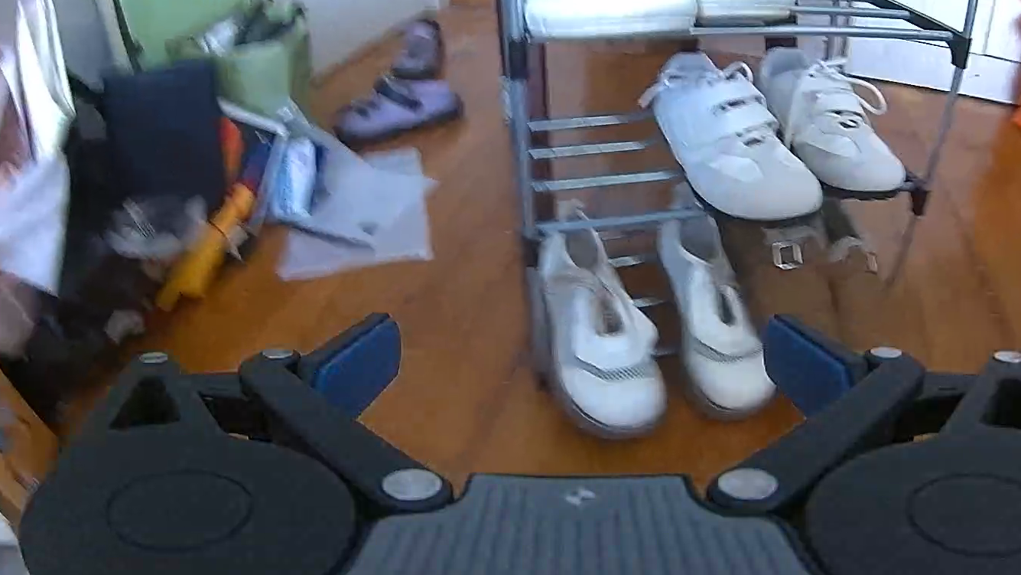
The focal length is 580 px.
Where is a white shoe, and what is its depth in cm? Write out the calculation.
Pixel: (717, 125)
Edges: (683, 170), (772, 116)
Span in pixels = √((772 − 683)² + (170 − 116)²) = 104 px
Actual span ≈ 10.6 cm
Depth = focal length × actual span ÷ span in pixels = 580 × 10.6 ÷ 104 = 59.1 cm
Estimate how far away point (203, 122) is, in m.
0.73
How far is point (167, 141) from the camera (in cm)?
69.6
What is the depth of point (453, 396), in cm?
59.8
